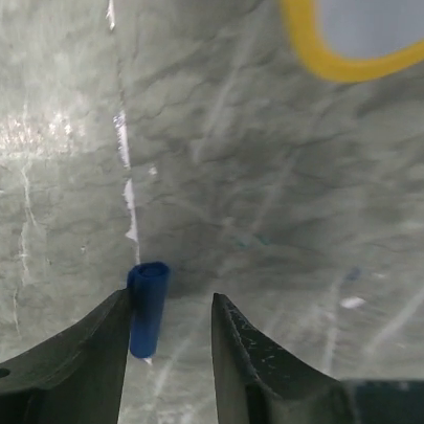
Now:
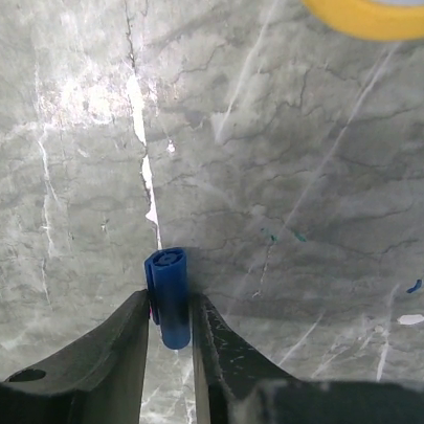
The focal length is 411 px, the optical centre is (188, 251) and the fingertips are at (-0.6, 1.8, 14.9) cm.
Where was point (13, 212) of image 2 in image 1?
out of view
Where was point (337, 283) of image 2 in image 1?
[293, 278]
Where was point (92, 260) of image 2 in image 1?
[69, 283]
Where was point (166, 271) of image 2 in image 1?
[152, 282]
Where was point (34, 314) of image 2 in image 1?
[0, 348]
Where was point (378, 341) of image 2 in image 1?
[327, 325]
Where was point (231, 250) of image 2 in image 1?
[205, 259]
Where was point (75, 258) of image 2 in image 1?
[51, 282]
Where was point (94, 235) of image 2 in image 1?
[73, 257]
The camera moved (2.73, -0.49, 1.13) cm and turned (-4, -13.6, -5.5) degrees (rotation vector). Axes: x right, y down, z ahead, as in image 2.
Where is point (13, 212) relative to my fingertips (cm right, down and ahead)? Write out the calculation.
Same point in image 1: out of view, so can't triangulate
Depth by eye ≈ 14.4 cm
Right of the camera = (x - centre x) × depth / focal length = (13 - 188) × 14.4 / 411 = -6.1 cm
Down from the camera = (y - centre y) × depth / focal length = (212 - 251) × 14.4 / 411 = -1.4 cm
From the fingertips = (right, down, depth) - fingertips = (-6.1, -1.4, 14.4) - (-0.6, 1.8, 14.9) = (-5.5, -3.2, -0.5) cm
Would the fingertips close on that exact spot? no
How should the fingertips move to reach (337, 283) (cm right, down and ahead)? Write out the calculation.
Same point in image 1: (293, 278)
Lens distortion: small
With the camera's turn undone = (293, 278) rotated by (4, 13.6, 5.5) degrees = (403, 266)
Shift in x = 403 - 337 = 66 px
Pixels from centre = 403 - 188 = 215 px
Depth = (focal length × move right - pixels from centre × move ahead) / shift = (411 × 2.73 - 215 × 1.13) / 66 = (1122.03 - 242.95) / 66 = 879.08 / 66 = 13.3 cm
Right of the camera = (x - centre x) × depth / focal length = (337 - 188) × 13.3 / 411 = 4.8 cm
Down from the camera = (y - centre y) × depth / focal length = (283 - 251) × 13.3 / 411 = 1.0 cm
From the fingertips = (right, down, depth) - fingertips = (4.8, 1.0, 13.3) - (-0.6, 1.8, 14.9) = (5.4, -0.8, -1.6) cm
Would the fingertips close on that exact spot? no
